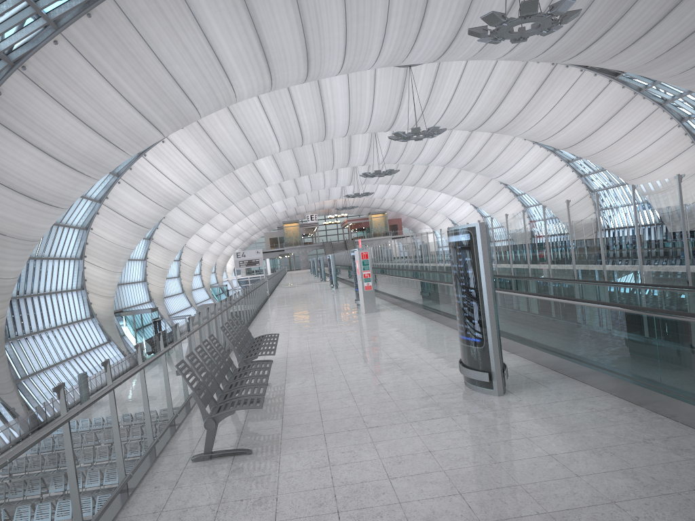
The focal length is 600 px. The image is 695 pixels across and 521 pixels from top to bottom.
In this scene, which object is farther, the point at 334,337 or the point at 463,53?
the point at 463,53

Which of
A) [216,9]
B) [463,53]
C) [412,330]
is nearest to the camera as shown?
[412,330]

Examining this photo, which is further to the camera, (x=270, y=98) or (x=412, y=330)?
(x=270, y=98)

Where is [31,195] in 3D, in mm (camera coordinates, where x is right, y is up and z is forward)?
(-14284, 2961, 27212)

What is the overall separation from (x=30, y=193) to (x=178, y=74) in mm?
8547

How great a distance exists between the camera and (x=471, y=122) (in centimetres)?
4930

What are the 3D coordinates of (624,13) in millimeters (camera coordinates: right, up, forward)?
(13180, 11760, 28612)

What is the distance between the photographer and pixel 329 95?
141 feet

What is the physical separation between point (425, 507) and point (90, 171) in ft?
95.0

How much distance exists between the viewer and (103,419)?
464 centimetres

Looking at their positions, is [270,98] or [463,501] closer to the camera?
[463,501]

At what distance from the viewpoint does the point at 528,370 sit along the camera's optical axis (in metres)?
7.54

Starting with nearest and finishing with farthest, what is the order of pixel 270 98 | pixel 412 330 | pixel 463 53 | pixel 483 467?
pixel 483 467 < pixel 412 330 < pixel 463 53 < pixel 270 98

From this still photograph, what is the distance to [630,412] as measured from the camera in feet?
17.7

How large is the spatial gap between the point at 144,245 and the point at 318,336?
5171 centimetres

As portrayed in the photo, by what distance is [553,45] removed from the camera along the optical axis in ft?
104

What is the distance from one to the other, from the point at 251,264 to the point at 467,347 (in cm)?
2639

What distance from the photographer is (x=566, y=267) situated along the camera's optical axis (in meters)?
10.4

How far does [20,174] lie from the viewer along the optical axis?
26.1m

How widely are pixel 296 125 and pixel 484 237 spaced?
40.3 m

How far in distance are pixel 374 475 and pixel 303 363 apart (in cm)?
540

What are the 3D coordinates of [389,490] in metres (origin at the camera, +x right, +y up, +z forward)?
(0.30, -1.63, 4.24)

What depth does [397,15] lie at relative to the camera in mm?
27422
